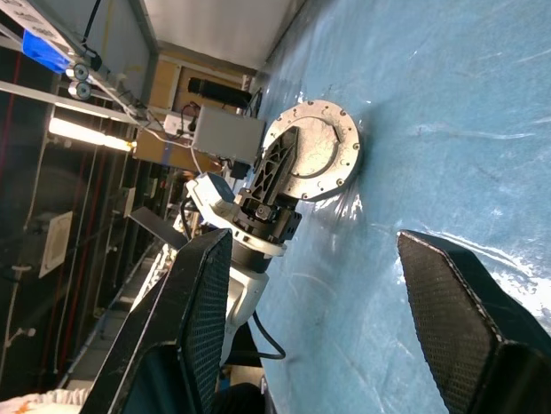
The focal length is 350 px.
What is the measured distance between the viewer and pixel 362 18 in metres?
0.408

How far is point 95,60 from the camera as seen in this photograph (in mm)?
689

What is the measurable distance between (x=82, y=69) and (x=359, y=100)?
0.585 m

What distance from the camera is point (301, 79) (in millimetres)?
636

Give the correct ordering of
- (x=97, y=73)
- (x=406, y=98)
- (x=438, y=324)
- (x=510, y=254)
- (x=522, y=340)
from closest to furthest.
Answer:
(x=522, y=340)
(x=438, y=324)
(x=510, y=254)
(x=406, y=98)
(x=97, y=73)

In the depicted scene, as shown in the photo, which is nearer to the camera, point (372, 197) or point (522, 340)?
point (522, 340)

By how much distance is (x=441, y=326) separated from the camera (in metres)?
0.078

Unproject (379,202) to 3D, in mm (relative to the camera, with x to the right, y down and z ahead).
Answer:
(82, -3, 277)

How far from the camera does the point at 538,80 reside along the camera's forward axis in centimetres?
16.4

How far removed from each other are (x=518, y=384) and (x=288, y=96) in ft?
2.248

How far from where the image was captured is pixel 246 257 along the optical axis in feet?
1.007

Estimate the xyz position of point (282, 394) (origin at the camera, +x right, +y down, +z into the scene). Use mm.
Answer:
(8, 200, 371)

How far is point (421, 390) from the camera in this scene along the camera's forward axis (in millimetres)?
189

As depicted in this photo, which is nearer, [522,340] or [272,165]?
[522,340]

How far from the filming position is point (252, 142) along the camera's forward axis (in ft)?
2.779

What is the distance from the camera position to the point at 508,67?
0.182 metres

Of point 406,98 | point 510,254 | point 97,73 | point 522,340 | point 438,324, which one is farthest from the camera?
point 97,73

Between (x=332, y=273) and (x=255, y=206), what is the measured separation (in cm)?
9.5

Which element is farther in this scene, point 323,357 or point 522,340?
point 323,357

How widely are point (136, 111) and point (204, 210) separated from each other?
861 mm

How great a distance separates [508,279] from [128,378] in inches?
6.26

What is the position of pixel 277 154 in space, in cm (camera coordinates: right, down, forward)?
(0.2, -4.6, 31.2)
